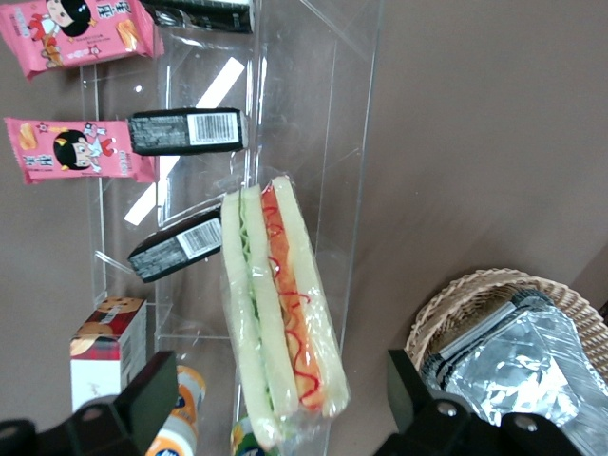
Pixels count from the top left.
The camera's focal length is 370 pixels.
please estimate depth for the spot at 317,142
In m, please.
0.392 meters.
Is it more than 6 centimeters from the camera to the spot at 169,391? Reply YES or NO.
YES.
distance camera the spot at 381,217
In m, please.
0.419 meters.
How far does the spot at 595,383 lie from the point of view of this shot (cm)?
40.8 centimeters.
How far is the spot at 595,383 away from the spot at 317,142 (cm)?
41.1 centimeters.
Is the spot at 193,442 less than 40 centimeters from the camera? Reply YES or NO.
YES.
